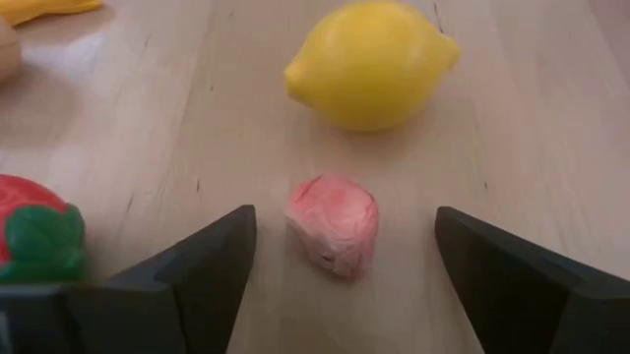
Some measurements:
Which is the shorter reach from the fingertips, the fruit at [42, 226] or the yellow lemon at [372, 60]?
the yellow lemon
